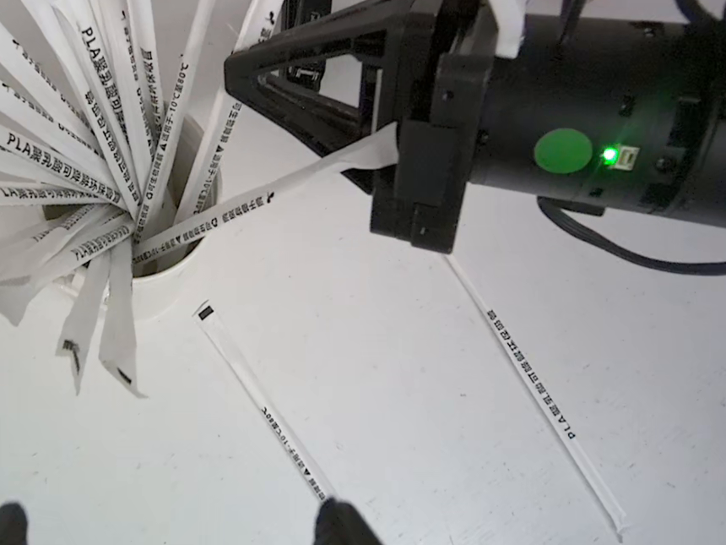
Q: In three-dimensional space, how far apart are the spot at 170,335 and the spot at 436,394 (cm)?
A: Around 18.2cm, point to point.
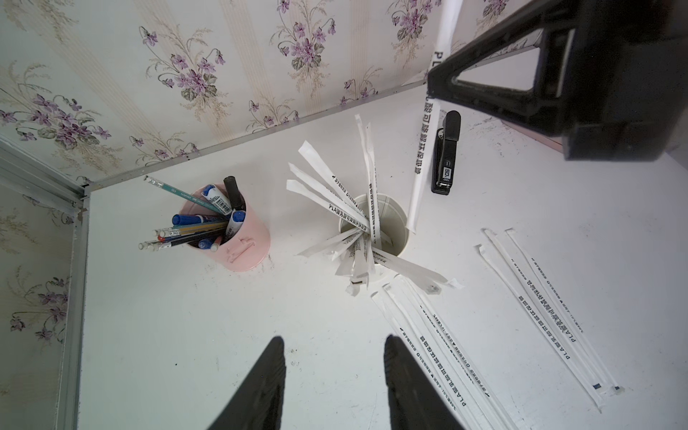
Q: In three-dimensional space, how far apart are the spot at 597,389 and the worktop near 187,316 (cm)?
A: Around 59.6cm, point to point.
